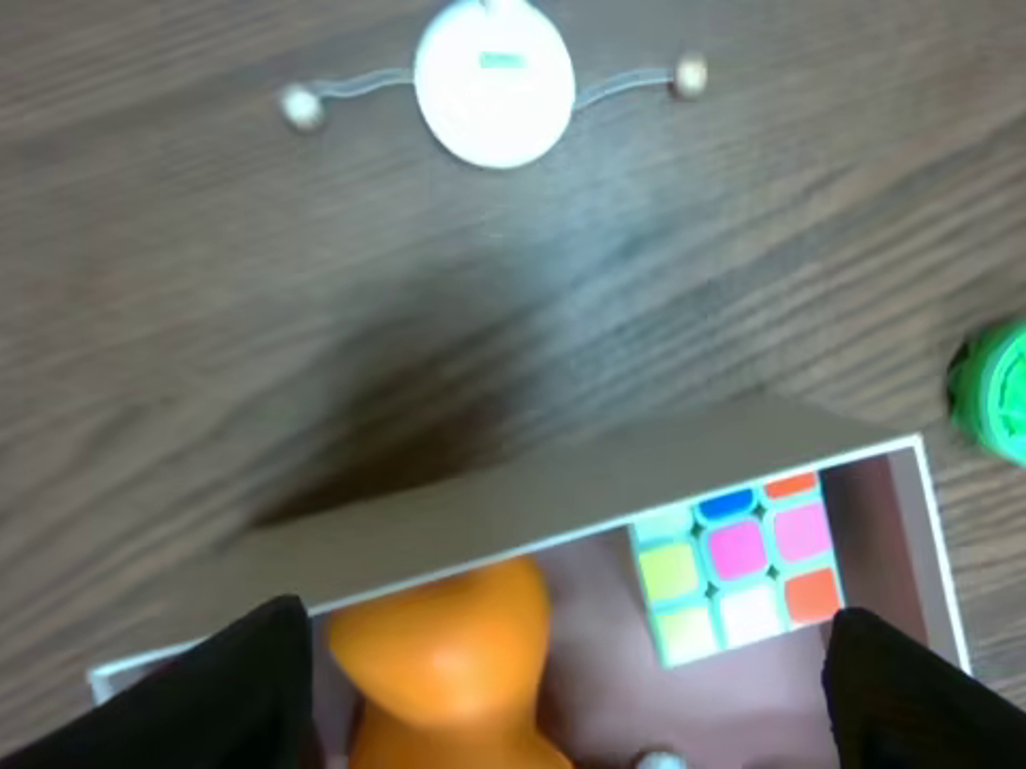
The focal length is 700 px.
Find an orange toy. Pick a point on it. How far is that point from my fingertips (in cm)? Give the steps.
Where the fingertips would meet: at (566, 632), depth ≈ 9.5 cm
Orange toy: at (439, 648), depth ≈ 18.5 cm
Forward = object depth - fingertip depth = 18.5 - 9.5 = 9.0 cm
Right of the fingertips ≈ -3.5 cm
Down from the fingertips ≈ 3.6 cm
Distance = sqrt(forward^2 + right^2 + down^2) = sqrt(9.0^2 + (-3.5)^2 + 3.6^2) = 10.3 cm
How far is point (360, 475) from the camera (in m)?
0.24
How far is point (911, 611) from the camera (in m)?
0.19
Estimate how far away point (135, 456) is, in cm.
23.3
